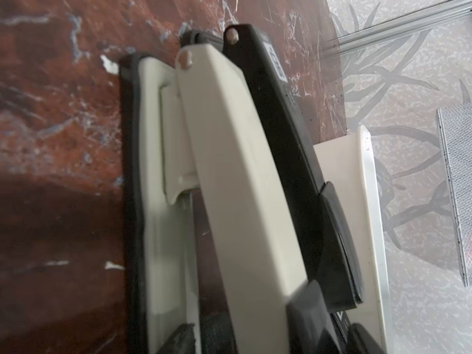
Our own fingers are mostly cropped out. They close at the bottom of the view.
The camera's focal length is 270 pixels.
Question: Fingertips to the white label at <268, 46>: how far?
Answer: 12.0 centimetres

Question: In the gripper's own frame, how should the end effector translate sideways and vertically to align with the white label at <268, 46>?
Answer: right by 0.2 centimetres, up by 8.4 centimetres

